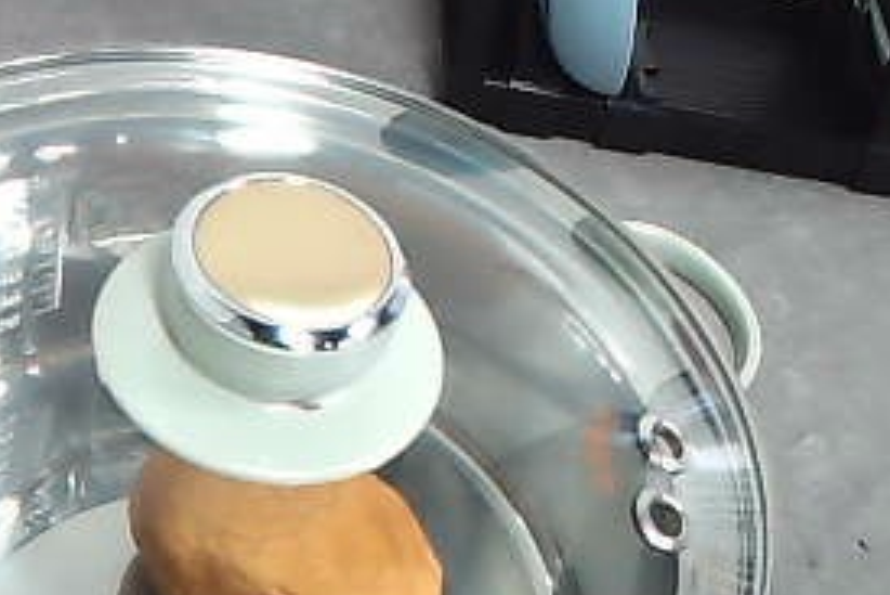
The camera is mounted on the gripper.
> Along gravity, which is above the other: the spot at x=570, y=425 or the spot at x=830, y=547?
The spot at x=570, y=425.
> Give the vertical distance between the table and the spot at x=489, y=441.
6.7 centimetres.
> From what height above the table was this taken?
41.0 centimetres.
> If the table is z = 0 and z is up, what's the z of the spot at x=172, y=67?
14.5 centimetres.
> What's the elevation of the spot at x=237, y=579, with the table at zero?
9.8 centimetres.
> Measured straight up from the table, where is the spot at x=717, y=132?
1.6 centimetres.
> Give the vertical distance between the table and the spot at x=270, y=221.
19.7 centimetres.
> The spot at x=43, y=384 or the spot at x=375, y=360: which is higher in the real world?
The spot at x=375, y=360.
